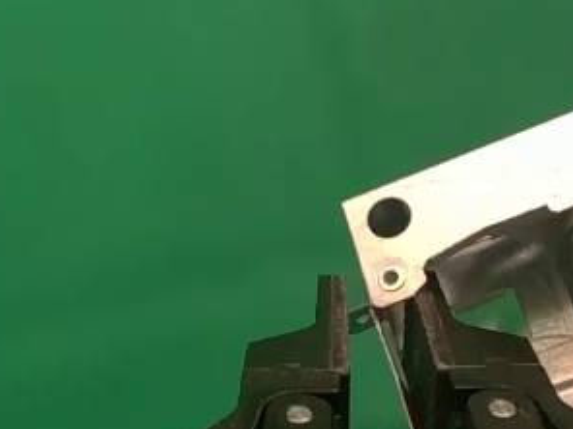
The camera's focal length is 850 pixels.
Looking through the camera, the spot at pixel (200, 323) is about 31.6 cm away.
Measured in 3D, the distance from the spot at pixel (20, 418) to the spot at pixel (200, 323) is 7.6 cm.
The camera sees the spot at pixel (84, 341) at a depth of 32.0 cm.
The estimated depth of the spot at pixel (239, 143) from the camera is 34.0 cm.
Relative to the camera, the spot at pixel (150, 215) sits at a depth of 33.4 cm.
The range from the camera to the spot at pixel (527, 95) is 33.4 cm.
The distance from the camera to the spot at pixel (153, 236) is 33.1 cm.
The spot at pixel (20, 418) lies at roughly 31.5 cm from the camera.
